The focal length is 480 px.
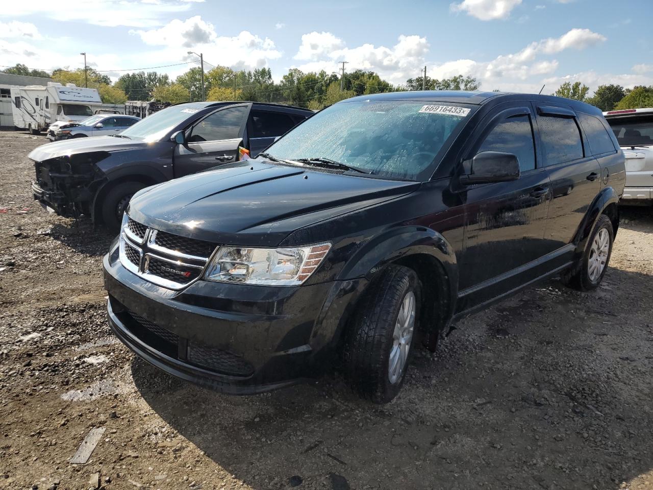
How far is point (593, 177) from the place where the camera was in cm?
439

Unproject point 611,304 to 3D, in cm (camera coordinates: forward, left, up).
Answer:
(466, -274, -57)

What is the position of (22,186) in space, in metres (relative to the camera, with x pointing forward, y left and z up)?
(9.92, 6.22, 1.21)

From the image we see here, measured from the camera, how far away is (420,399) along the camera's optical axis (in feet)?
9.46

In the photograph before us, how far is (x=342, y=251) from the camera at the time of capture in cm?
233

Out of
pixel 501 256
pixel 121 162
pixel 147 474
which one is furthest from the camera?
pixel 121 162

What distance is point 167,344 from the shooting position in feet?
8.06

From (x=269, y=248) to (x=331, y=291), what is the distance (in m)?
0.36

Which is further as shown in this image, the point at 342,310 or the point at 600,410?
the point at 600,410

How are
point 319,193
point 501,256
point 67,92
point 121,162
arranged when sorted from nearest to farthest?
point 319,193, point 501,256, point 121,162, point 67,92

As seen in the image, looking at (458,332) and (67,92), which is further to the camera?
(67,92)

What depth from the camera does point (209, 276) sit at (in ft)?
7.39

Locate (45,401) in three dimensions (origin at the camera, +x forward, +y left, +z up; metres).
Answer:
(2.67, 1.55, -0.86)

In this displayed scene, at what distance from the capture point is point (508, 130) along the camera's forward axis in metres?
3.49

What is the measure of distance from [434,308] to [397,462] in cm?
98

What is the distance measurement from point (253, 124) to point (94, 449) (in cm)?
530

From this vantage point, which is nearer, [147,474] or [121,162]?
[147,474]

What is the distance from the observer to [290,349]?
225 cm

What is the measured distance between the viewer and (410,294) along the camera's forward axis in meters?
2.76

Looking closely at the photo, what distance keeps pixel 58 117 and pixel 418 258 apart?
3037cm

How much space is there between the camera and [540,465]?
2373mm

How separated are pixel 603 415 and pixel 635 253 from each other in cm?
457

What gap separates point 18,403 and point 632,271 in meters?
6.14
